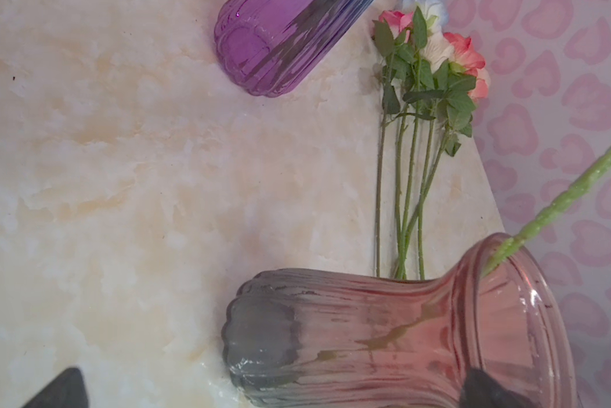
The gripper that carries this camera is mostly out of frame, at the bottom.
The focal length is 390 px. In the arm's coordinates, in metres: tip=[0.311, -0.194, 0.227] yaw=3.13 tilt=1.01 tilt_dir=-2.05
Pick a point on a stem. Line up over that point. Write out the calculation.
Stem: at (510, 249)
Going straight down, the gripper lands at: (71, 361)
Error right in the image ≈ 0.147 m
Error up in the image ≈ 0.049 m
Image right, in the arm's axes = (cos(yaw), sin(yaw)) = (cos(3.13), sin(3.13)) = (-1.000, 0.012)
Image up, in the arm's axes = (-sin(yaw), cos(yaw)) = (-0.012, -1.000)
Move = error right × image right + error up × image up = 0.147 × (-1.000, 0.012) + 0.049 × (-0.012, -1.000) = (-0.148, -0.047) m
Target = tip + move = (0.311, -0.194) + (-0.148, -0.047) = (0.163, -0.241) m
Length of the move = √((-0.148)² + (-0.047)²) = 0.155 m
Lined up already (within 0.02 m)? 0.155 ≥ 0.02, so no
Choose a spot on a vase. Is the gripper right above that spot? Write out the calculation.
Vase: at (290, 14)
Going straight down, the gripper lands at: (71, 361)
Error right in the image ≈ 0.112 m
Error up in the image ≈ 0.255 m
Image right, in the arm's axes = (cos(yaw), sin(yaw)) = (cos(3.13), sin(3.13)) = (-1.000, 0.012)
Image up, in the arm's axes = (-sin(yaw), cos(yaw)) = (-0.012, -1.000)
Move = error right × image right + error up × image up = 0.112 × (-1.000, 0.012) + 0.255 × (-0.012, -1.000) = (-0.115, -0.254) m
Target = tip + move = (0.311, -0.194) + (-0.115, -0.254) = (0.196, -0.448) m
Length of the move = √((-0.115)² + (-0.254)²) = 0.279 m
Lined up (within 0.02 m)? 0.279 ≥ 0.02, so no
